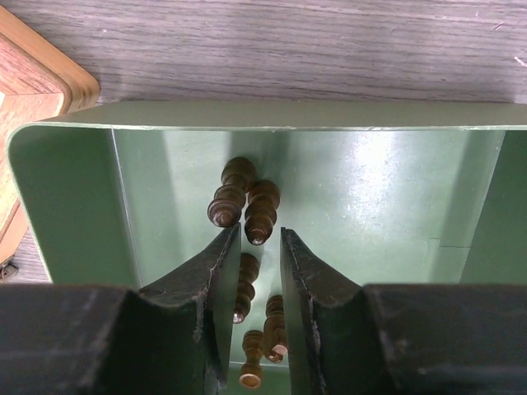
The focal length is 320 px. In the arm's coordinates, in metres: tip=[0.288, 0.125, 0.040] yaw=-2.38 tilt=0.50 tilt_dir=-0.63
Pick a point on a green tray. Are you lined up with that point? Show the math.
Green tray: at (403, 192)
Where the gripper would land: (258, 235)
Error right in the picture: about 0.070 m
Error up in the picture: about 0.014 m
Picture right, in the arm's axes = (cos(yaw), sin(yaw)) = (cos(-2.38), sin(-2.38)) = (-0.724, -0.690)
Picture up, in the arm's axes = (-sin(yaw), cos(yaw)) = (0.690, -0.724)
Move = error right * picture right + error up * picture up = 0.070 * (-0.724, -0.690) + 0.014 * (0.690, -0.724) = (-0.041, -0.058) m
Goal = tip + move = (0.288, 0.125) + (-0.041, -0.058) = (0.247, 0.067) m
Length of the move = sqrt((-0.041)^2 + (-0.058)^2) = 0.071 m
Lined up (within 0.02 m)? 0.071 >= 0.02, so no
